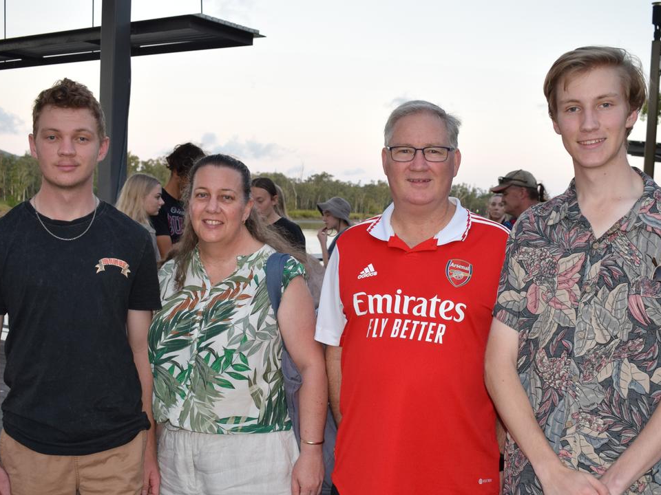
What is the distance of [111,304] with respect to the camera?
7.76ft

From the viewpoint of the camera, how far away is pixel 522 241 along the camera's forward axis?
204 cm

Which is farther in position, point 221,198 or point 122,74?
point 122,74

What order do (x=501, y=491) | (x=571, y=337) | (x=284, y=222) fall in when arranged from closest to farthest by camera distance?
(x=571, y=337)
(x=501, y=491)
(x=284, y=222)

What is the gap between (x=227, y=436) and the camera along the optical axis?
2413 millimetres

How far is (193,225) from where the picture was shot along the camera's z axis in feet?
8.47

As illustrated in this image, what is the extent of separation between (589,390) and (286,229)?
4.41 metres

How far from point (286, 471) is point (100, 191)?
18.0 ft

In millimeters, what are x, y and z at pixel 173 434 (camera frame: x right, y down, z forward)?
(-564, 671, 2483)

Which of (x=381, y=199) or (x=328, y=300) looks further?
(x=381, y=199)

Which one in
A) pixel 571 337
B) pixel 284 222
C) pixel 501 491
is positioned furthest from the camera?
pixel 284 222

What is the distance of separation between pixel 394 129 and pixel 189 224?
0.89 meters

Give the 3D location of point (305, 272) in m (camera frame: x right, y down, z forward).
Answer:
(-0.10, 0.10, 2.62)

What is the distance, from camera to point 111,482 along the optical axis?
239cm

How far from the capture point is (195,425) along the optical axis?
95.2 inches

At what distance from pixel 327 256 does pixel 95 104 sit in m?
6.55

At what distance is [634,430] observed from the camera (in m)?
1.82

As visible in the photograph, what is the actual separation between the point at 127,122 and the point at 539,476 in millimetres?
6299

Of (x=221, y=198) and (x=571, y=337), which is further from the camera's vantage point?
(x=221, y=198)

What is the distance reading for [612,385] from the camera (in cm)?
183

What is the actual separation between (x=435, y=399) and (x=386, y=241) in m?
0.57

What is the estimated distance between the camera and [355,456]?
7.40ft

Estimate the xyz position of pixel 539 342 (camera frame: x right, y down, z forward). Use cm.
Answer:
(60, 27, 194)
